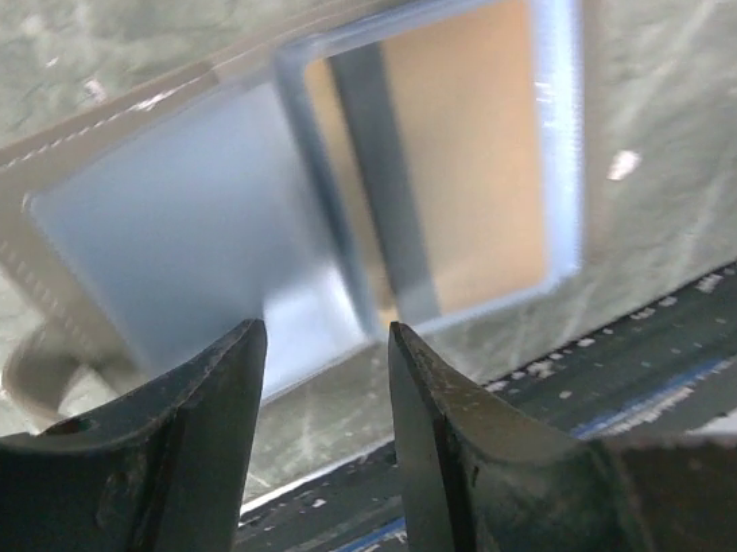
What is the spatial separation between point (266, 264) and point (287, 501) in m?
0.124

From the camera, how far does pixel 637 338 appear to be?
0.234 m

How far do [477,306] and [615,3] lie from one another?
95mm

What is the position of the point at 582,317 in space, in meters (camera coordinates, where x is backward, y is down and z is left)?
(-0.215, 0.016, -0.086)

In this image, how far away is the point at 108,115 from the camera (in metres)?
0.118

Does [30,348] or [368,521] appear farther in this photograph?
[368,521]

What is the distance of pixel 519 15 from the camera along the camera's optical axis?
131 mm

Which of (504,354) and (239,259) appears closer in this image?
(239,259)

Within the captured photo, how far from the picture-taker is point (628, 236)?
19.8 centimetres

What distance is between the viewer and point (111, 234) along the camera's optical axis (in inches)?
4.83

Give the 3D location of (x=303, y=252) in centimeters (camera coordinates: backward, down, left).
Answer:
(-14.2, -0.6, 1.7)

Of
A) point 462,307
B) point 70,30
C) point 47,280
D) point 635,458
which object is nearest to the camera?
point 635,458

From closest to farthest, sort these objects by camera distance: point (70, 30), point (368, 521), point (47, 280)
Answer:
point (70, 30), point (47, 280), point (368, 521)

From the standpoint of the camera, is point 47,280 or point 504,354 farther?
point 504,354

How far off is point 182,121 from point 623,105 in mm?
131

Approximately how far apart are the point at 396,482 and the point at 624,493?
216mm

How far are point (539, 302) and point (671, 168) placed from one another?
6.4 cm

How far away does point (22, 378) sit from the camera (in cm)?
13.6

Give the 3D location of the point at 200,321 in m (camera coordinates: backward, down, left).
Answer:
(-0.140, 0.012, 0.045)

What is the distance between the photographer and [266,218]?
13.3cm

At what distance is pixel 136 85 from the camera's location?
117 millimetres

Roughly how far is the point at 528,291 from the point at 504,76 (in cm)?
7.2

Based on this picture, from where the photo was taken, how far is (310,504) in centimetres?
22.2
